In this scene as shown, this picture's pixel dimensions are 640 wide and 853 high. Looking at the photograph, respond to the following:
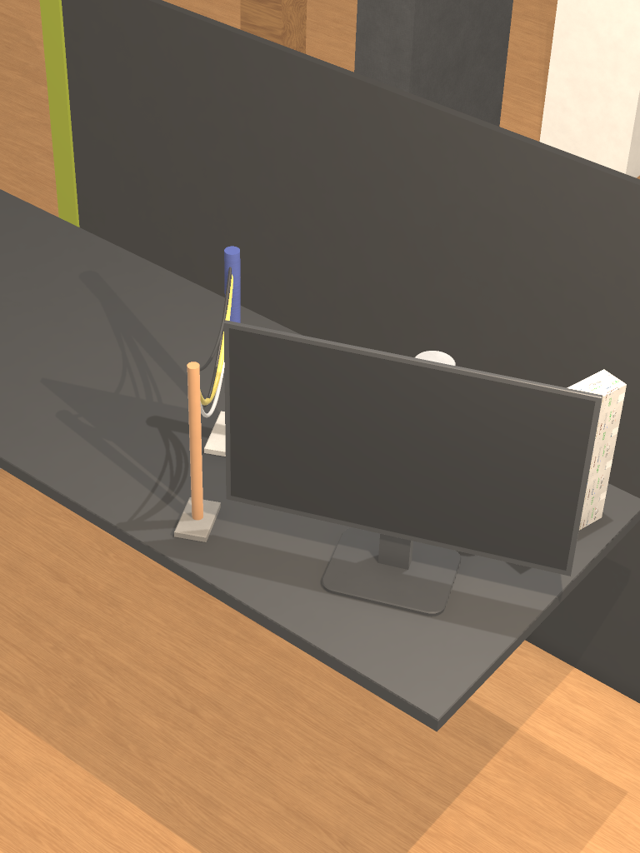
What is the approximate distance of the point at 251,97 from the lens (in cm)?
350.8

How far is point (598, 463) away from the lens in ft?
9.112

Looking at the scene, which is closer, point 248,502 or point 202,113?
point 248,502

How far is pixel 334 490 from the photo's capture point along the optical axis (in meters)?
2.678

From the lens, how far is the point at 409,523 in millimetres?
2673

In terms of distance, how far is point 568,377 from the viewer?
331.6 centimetres

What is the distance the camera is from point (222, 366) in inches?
111.92

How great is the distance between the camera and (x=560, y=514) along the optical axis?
100.91 inches

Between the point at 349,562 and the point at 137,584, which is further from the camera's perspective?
the point at 137,584

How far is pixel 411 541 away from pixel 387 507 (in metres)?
0.090

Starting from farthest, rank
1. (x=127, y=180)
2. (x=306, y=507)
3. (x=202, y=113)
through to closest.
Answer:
(x=127, y=180), (x=202, y=113), (x=306, y=507)

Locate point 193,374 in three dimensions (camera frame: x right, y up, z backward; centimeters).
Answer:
(-21.1, 8.7, -262.7)

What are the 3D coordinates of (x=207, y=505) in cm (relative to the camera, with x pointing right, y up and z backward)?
(-20.6, -14.4, -286.5)

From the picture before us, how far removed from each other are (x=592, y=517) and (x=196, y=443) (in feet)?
2.425

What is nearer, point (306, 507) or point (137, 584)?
point (306, 507)

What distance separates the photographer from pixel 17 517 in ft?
13.502

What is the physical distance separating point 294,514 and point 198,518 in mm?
196

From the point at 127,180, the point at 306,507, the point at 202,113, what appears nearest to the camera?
the point at 306,507

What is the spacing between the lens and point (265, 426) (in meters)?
2.637

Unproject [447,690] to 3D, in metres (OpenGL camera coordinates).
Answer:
(0.208, -0.430, -2.549)

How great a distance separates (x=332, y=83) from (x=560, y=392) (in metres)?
1.188

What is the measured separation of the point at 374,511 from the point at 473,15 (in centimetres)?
174.1

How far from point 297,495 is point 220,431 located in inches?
14.76
